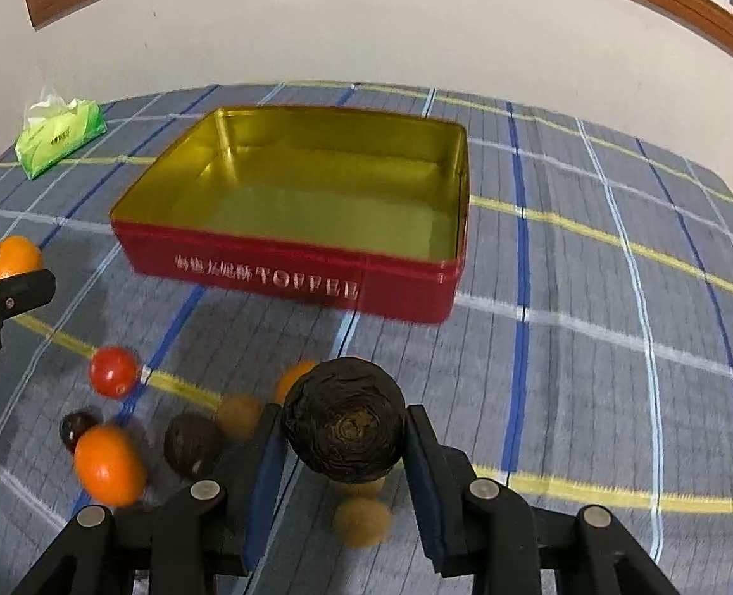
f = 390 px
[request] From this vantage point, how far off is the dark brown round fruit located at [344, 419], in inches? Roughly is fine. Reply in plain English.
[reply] In this image, the depth of the dark brown round fruit located at [344, 419] is roughly 4 in.
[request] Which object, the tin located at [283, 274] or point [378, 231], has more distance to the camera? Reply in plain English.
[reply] Of the tin located at [283, 274] and point [378, 231], the one with the larger depth is point [378, 231].
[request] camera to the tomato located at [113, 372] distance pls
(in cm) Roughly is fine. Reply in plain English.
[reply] From the viewpoint of this photo, the tomato located at [113, 372] is 18 cm away.
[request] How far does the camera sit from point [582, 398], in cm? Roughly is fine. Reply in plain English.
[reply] The distance from the camera to point [582, 398] is 20 cm.
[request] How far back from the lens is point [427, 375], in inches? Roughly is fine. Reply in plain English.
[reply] Point [427, 375] sits 8 in from the camera.
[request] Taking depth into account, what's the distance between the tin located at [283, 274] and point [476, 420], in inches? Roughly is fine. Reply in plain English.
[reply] Measured in 3D, the distance from the tin located at [283, 274] to point [476, 420] is 5 in.
